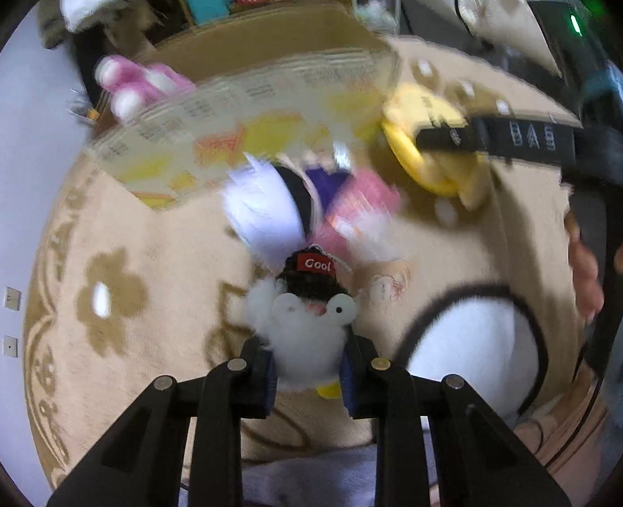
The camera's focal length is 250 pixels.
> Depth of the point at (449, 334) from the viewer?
6.5 inches or so.
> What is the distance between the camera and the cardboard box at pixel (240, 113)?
Estimated at 6.5 inches.
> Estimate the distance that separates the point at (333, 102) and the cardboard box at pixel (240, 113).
I'd say 3.1 inches.
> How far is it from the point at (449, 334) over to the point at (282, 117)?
I'd say 8.8 inches.
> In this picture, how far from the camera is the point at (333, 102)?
It's 7.2 inches away.
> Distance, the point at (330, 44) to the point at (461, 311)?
I get 11.4 inches.
